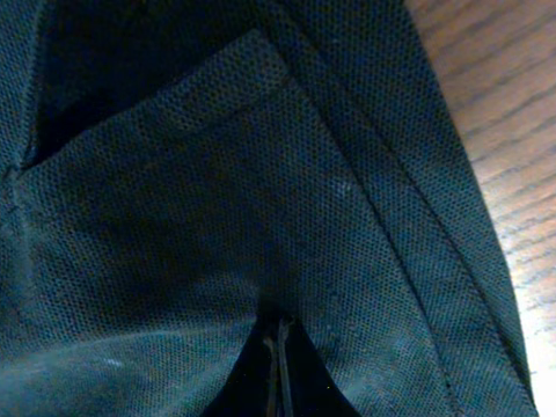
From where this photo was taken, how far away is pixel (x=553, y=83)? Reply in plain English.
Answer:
Pixel (x=553, y=83) appears at a camera distance of 62 mm.
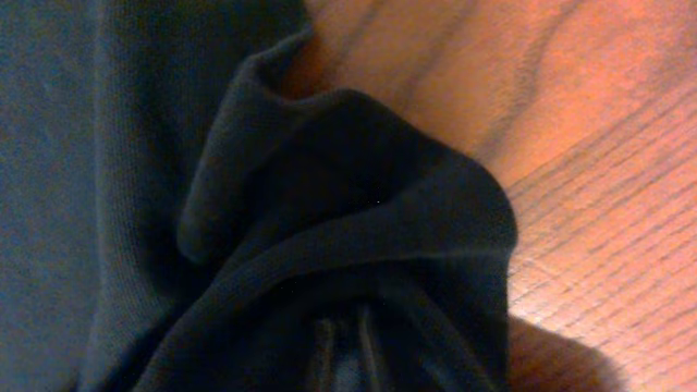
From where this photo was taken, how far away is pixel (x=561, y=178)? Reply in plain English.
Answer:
Pixel (x=561, y=178) appears at a camera distance of 86 mm.
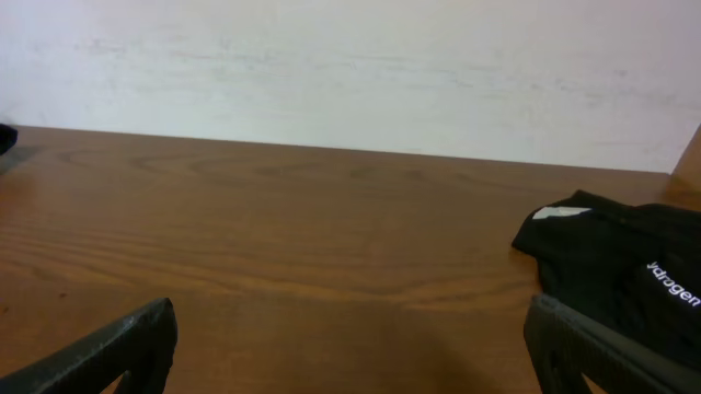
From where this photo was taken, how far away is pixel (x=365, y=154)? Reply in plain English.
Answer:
Pixel (x=365, y=154) appears at a camera distance of 594 mm.
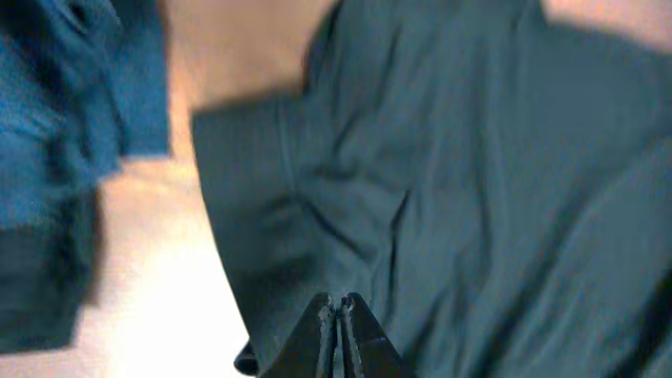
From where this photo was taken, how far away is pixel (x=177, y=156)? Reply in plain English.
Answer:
Pixel (x=177, y=156) appears at a camera distance of 238 mm.
